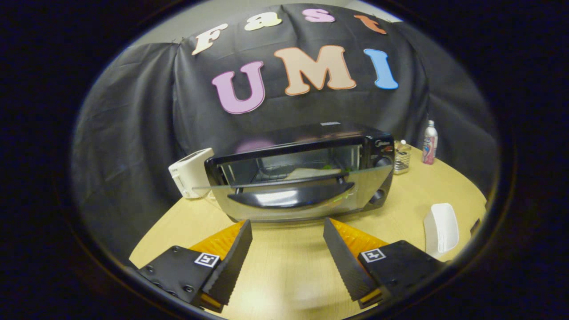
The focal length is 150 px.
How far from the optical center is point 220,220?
32.6 cm

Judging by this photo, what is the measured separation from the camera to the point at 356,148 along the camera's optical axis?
0.669 feet

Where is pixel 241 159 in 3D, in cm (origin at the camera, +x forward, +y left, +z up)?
(20.0, 6.7, 1.0)

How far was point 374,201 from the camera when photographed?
0.218 meters

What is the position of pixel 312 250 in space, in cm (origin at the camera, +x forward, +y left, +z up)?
(21.4, -4.4, -17.1)

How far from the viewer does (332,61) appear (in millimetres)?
494

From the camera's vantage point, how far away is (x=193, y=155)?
0.568 metres

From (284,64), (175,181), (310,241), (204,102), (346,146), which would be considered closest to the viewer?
(346,146)

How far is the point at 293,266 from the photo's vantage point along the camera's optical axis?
184 millimetres

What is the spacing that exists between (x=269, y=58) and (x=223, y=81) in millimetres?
270

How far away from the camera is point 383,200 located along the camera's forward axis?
218 millimetres

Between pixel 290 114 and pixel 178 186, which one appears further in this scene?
pixel 290 114

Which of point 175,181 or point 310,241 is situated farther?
point 175,181

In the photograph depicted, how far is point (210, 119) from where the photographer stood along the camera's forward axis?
669 millimetres

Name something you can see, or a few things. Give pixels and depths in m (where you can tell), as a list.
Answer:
- pale wood-grain worktop (289, 267): 0.183 m
- white dish (441, 229)
- pink-and-white bottle (430, 142)
- black toaster oven (302, 170)
- white appliance (190, 178): 0.437 m

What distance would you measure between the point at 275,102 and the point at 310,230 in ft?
2.000

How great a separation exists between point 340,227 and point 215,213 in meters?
0.365

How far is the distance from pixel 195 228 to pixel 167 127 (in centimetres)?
76.7
